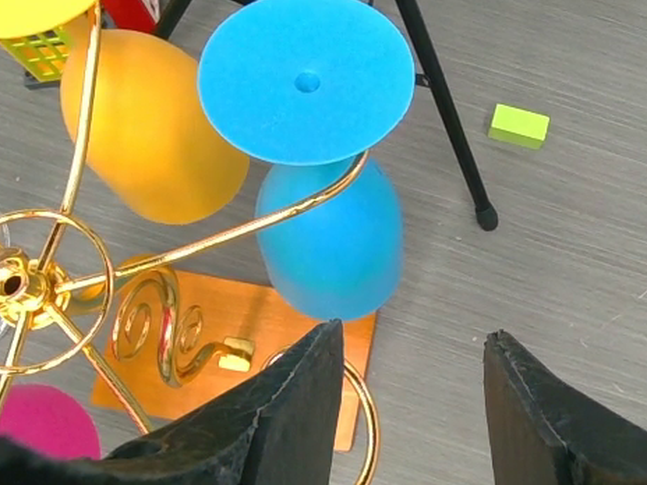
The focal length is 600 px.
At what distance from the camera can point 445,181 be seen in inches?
21.72

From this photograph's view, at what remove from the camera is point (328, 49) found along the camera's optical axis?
8.91 inches

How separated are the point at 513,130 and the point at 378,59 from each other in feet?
1.15

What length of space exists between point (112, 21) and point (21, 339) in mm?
443

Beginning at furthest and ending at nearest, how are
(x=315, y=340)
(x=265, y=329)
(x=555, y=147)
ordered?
(x=555, y=147) → (x=265, y=329) → (x=315, y=340)

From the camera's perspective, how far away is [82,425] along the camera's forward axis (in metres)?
0.34

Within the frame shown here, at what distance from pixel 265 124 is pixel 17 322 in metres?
0.11

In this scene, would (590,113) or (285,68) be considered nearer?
(285,68)

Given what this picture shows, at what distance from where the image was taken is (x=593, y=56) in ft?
1.88

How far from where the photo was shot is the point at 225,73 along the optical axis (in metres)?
0.22

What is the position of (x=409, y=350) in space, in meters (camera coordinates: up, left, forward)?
(-0.093, -0.074, 0.513)

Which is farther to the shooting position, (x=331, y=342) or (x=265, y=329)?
(x=265, y=329)

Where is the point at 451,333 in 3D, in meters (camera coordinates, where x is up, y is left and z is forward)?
(-0.079, -0.111, 0.513)

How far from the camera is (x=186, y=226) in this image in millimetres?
565

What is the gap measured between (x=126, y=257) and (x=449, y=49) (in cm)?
35.9

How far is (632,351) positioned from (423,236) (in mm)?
212

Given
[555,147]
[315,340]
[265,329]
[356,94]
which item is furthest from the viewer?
[555,147]

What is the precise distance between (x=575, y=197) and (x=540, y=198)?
0.109 feet

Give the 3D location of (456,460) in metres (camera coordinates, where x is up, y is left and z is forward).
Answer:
(-0.182, -0.110, 0.483)

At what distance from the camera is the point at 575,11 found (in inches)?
23.14

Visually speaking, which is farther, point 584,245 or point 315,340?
point 584,245

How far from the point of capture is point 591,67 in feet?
1.87

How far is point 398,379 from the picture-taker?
1.662 ft
